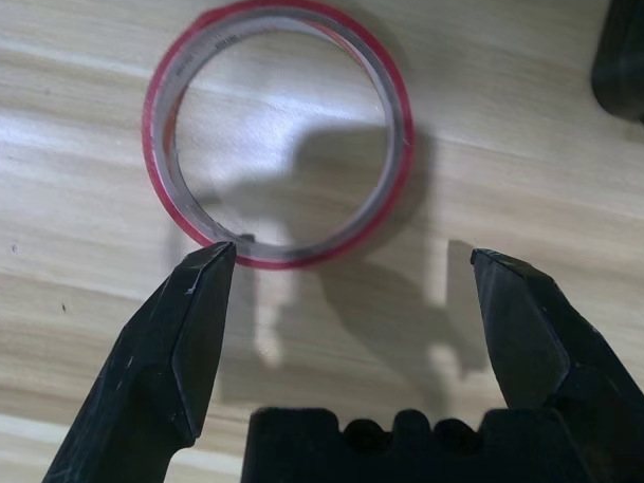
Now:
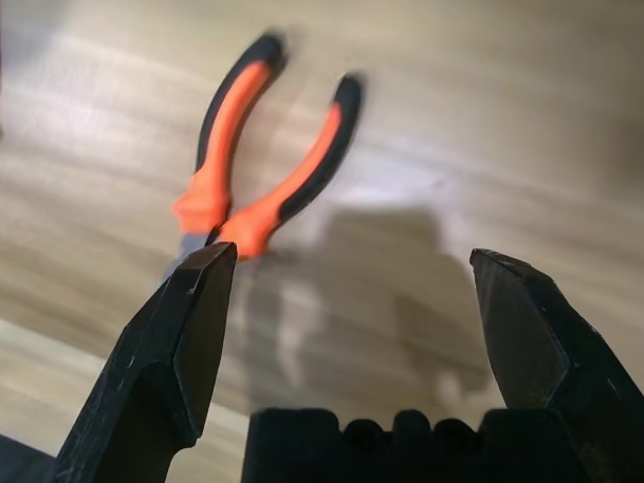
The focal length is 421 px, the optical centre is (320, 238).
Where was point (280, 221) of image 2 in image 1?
out of view
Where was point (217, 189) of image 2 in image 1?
out of view
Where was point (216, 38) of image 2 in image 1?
out of view
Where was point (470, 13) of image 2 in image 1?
out of view
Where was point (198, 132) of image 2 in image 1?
out of view
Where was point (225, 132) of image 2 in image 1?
out of view
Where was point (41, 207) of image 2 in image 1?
out of view
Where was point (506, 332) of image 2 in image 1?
on the gripper
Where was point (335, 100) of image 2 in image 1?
out of view
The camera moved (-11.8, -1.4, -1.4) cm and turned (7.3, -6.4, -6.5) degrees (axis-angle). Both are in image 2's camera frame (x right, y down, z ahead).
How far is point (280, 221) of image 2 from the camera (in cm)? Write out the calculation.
In image 1: out of view, so can't triangulate
Depth ≈ 18.1 cm
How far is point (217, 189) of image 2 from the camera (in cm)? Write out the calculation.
In image 1: out of view, so can't triangulate
Depth ≈ 18.2 cm
